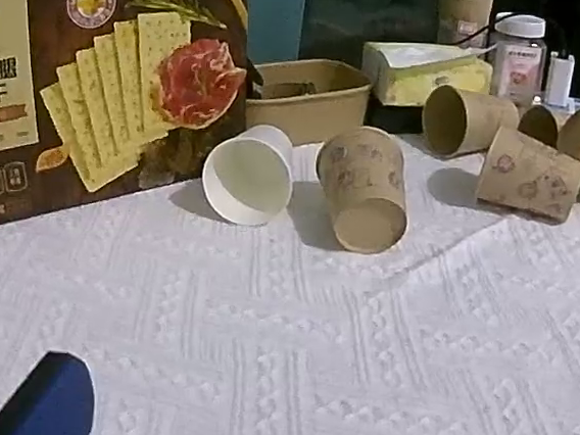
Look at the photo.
If you set the cracker box near (52,52) next to the printed brown cup near (358,163) on a table, which would be smaller? -> printed brown cup
Which direction, right or left, gets the cracker box near (52,52) over to the white cup near (250,167)? -> right
Which way must the printed brown cup near (358,163) move to reach the white cup near (250,167), left or right? -> left
